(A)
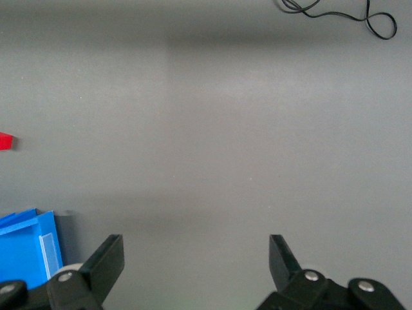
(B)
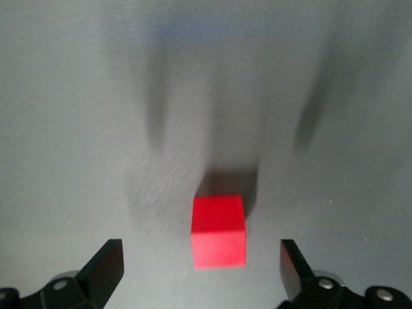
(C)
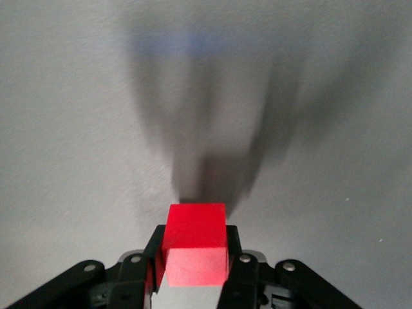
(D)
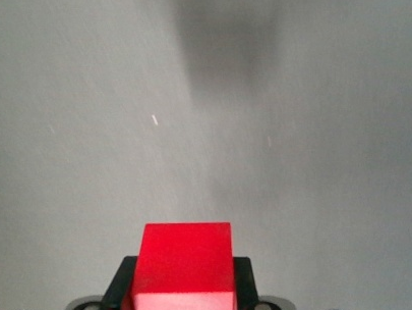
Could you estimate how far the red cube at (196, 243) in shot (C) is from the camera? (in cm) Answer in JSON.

{"value_cm": 13.1}

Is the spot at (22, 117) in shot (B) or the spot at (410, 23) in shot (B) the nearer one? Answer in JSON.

{"value": "spot at (410, 23) in shot (B)"}

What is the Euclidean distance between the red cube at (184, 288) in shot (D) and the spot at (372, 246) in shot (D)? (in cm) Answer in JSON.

{"value_cm": 19.3}

